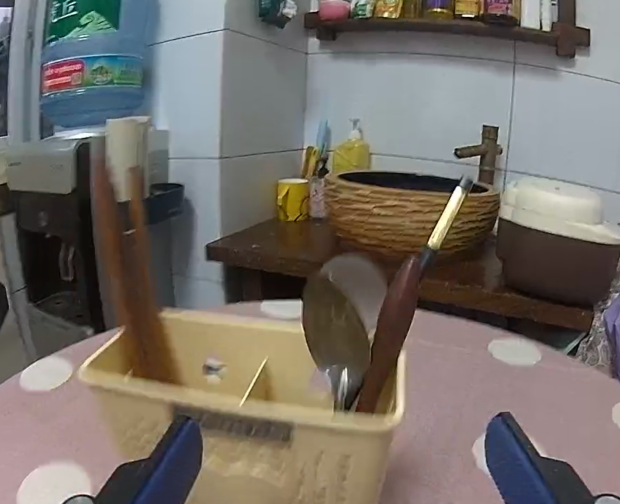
depth separation the point at (299, 469) to the point at (448, 330) (mm) = 388
depth separation the point at (505, 327) to the point at (545, 78) (mm) = 220
depth separation the point at (365, 397) to the point at (30, 185) (mm) = 636
the point at (85, 225) depth value (mm) = 815
Euclidean distance the point at (365, 397) to the point at (30, 185) (mm) = 953
